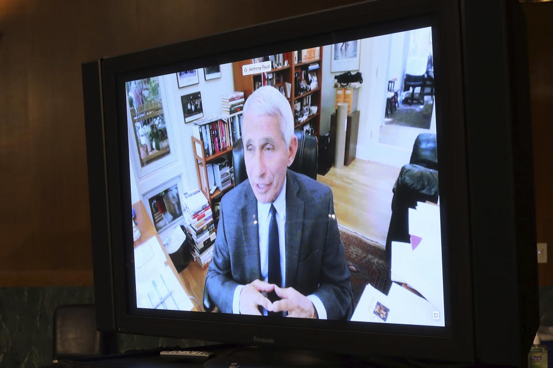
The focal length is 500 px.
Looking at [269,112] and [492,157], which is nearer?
[492,157]

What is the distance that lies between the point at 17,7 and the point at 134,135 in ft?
5.26

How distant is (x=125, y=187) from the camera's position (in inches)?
79.6

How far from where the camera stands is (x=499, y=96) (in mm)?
1355

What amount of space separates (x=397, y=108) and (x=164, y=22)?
1.67 meters

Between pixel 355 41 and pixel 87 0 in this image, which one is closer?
pixel 355 41

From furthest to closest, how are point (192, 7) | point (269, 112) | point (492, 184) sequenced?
point (192, 7) > point (269, 112) > point (492, 184)

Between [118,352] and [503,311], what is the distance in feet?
6.99

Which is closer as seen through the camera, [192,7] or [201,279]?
[201,279]

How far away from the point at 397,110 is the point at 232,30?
68 cm

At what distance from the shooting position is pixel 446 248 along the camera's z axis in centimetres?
142

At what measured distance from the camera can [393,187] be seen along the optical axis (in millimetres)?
1527

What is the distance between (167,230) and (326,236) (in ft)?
2.17

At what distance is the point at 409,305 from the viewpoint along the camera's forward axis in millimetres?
1483

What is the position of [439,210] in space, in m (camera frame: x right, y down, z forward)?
(0.48, 0.08, 1.45)

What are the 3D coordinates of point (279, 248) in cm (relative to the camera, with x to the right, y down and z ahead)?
(1, 22, 171)

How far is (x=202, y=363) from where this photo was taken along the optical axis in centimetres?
176

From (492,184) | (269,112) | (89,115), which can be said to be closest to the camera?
(492,184)

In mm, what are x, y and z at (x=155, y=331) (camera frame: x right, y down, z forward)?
(-471, 577, 1934)

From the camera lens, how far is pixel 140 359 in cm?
182

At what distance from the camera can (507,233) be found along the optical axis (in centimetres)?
134

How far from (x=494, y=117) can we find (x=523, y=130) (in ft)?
0.88

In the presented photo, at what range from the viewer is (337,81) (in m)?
1.61
